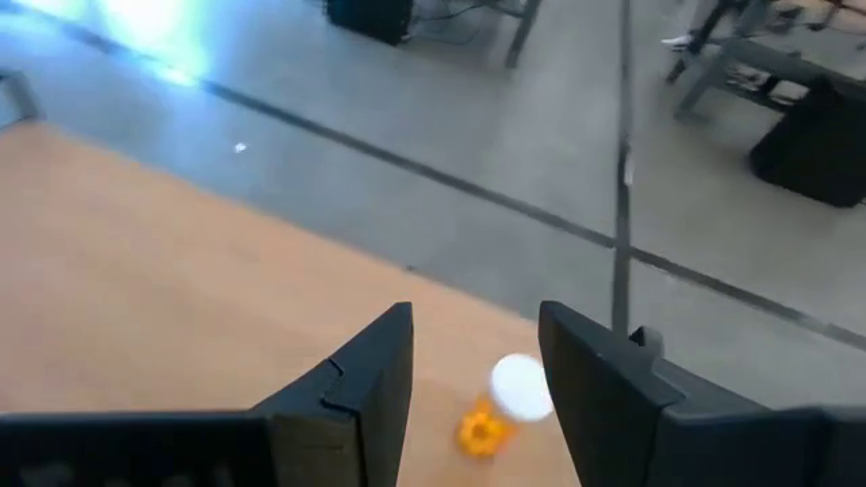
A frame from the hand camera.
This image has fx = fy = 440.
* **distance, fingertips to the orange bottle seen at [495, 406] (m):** 0.074
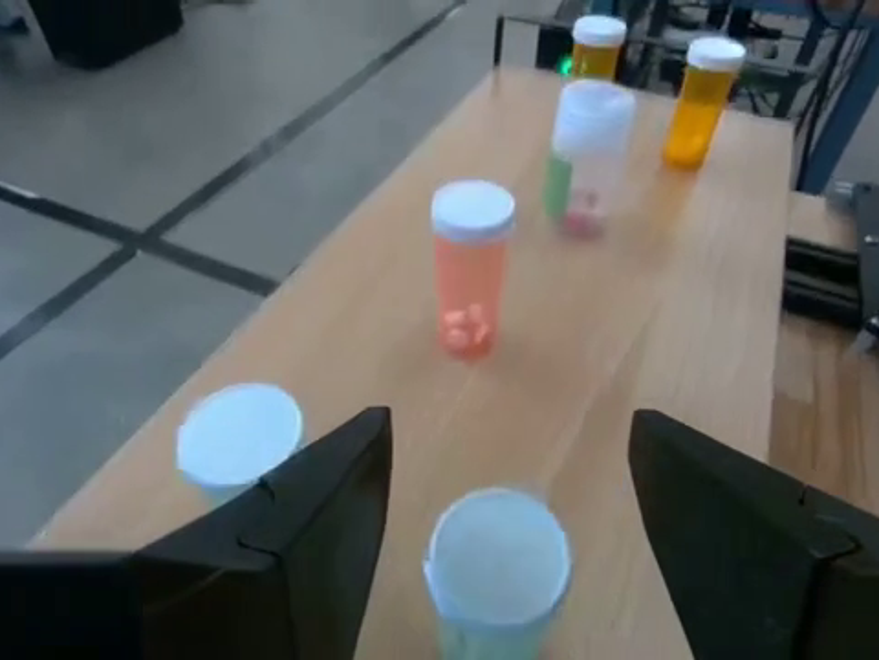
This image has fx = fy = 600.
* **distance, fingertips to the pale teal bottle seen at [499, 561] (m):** 0.022
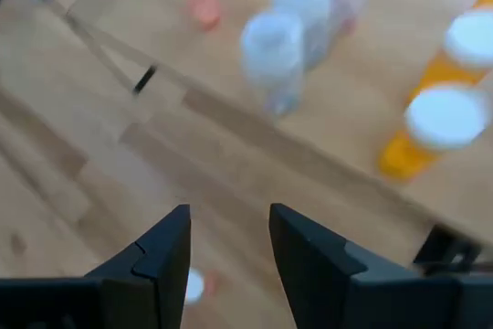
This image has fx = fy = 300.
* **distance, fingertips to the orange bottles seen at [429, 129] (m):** 0.082
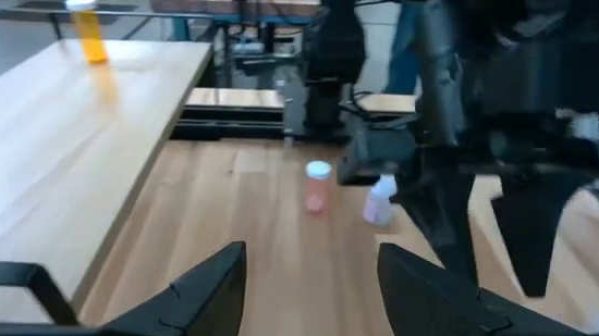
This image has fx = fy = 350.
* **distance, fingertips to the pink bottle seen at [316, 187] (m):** 0.299
